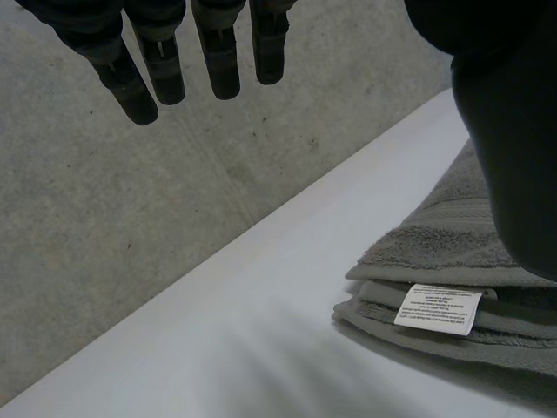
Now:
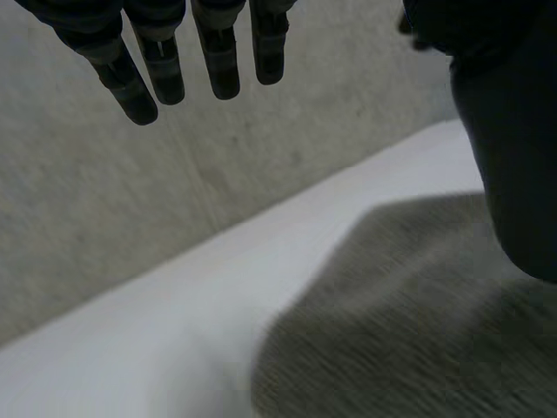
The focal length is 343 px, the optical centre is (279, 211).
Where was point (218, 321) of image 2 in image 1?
[273, 303]
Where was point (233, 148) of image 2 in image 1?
[254, 143]
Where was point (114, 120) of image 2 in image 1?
[143, 133]
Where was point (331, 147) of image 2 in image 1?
[345, 128]
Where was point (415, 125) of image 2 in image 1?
[425, 94]
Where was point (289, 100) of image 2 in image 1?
[300, 89]
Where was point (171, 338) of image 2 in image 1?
[233, 323]
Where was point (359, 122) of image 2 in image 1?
[369, 99]
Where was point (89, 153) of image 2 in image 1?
[125, 167]
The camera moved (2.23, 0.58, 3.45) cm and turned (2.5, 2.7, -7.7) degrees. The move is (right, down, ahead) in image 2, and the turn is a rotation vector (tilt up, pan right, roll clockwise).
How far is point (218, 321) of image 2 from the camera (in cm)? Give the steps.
Match in image 1: (273, 303)
Lens distortion: small
With the camera's turn undone = (273, 303) rotated by (-2.5, -2.7, 7.7) degrees = (243, 317)
Disparity in x = 243 - 218 = 25 px
Pixels from centre = 243 - 279 = -36 px
Depth = (focal length * move right - pixels from centre * move ahead) / disparity = (343 * 2.23 - (-36) * 3.45) / 25 = (764.89 - (-124.2)) / 25 = 889.09 / 25 = 35.6 cm
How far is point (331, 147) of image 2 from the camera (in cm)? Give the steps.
Match in image 1: (345, 128)
Lens distortion: small
With the camera's turn undone = (345, 128) rotated by (-2.5, -2.7, 7.7) degrees = (337, 153)
Disparity in x = 337 - 331 = 6 px, too small to triangulate
Depth by eye ~ 75.4 cm
